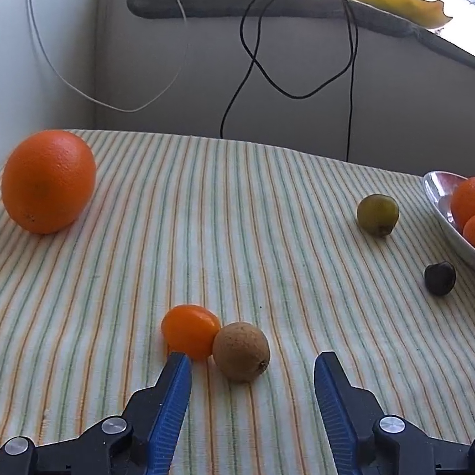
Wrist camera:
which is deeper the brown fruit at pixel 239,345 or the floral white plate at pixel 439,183 Farther: the floral white plate
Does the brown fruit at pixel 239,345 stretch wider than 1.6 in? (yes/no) No.
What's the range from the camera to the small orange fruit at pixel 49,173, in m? It's 0.165 m away.
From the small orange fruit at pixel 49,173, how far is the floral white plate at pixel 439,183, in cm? Around 34.0 cm.
